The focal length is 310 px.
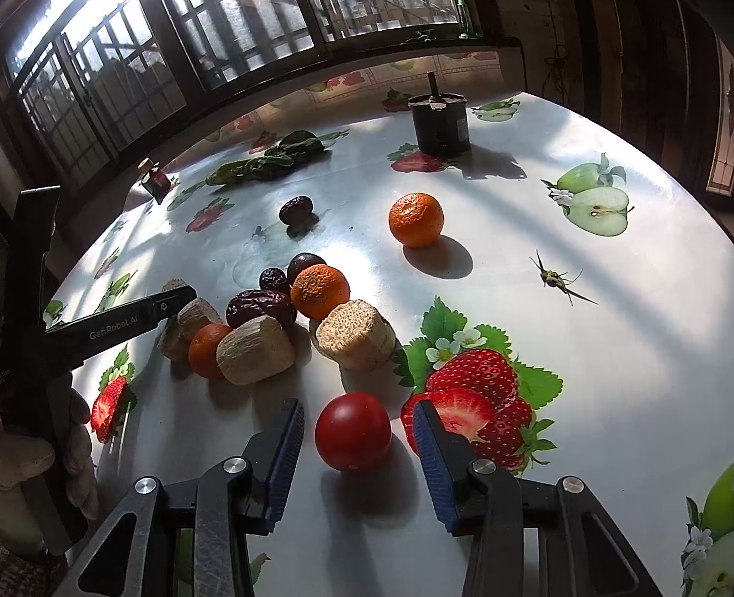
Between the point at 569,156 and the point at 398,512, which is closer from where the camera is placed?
the point at 398,512

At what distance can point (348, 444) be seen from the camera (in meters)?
0.10

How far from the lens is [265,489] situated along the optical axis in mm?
65

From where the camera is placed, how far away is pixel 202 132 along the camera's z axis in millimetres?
1061

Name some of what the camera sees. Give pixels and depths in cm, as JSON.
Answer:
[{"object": "round red tomato", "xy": [353, 437], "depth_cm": 9.8}]

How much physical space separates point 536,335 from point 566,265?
5.7 cm

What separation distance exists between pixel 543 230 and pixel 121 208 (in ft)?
6.22

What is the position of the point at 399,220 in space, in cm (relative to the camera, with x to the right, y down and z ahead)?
(1.9, -4.7, 18.0)

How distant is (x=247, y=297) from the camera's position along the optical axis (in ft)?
0.56

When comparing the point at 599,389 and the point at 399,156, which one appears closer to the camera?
the point at 599,389

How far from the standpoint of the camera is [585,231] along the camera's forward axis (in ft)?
0.56

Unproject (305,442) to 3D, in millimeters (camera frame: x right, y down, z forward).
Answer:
(-28, 64, 126)

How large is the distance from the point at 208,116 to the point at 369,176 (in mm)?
1182

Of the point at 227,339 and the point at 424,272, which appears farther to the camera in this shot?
the point at 424,272

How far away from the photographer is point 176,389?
166 millimetres

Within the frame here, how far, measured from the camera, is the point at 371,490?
0.10 m

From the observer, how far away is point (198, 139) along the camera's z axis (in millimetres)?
1081

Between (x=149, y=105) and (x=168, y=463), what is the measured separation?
71.20 inches
